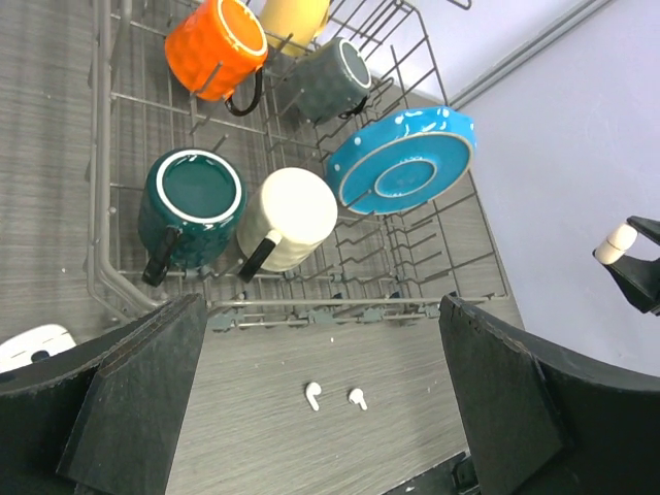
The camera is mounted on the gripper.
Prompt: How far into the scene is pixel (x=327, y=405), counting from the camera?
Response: About 18.9 inches

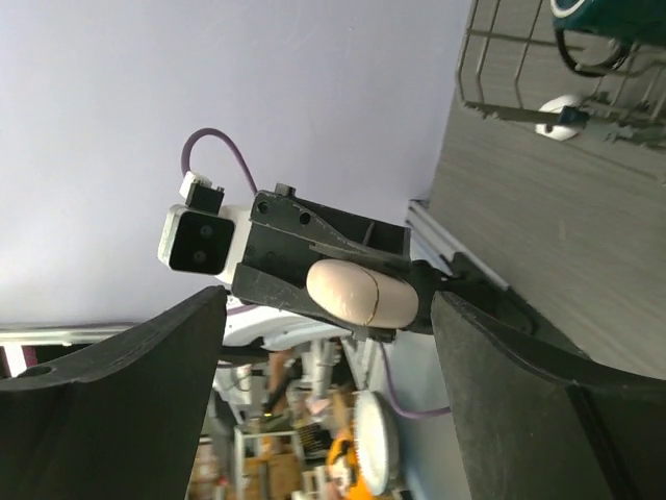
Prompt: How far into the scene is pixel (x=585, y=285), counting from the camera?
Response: About 16.2 inches

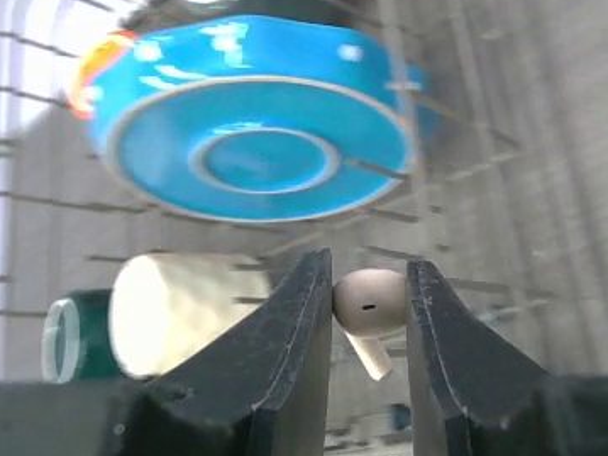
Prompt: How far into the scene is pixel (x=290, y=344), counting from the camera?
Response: About 3.7 inches

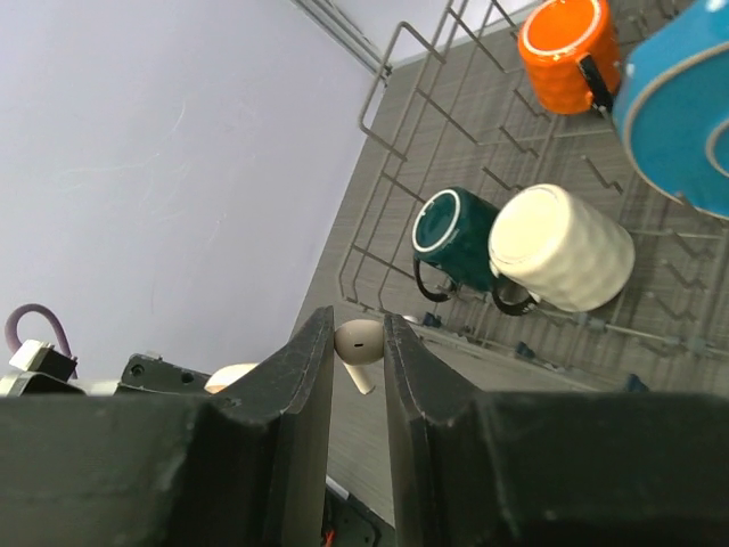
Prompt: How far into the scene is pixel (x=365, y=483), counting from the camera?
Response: About 21.3 inches

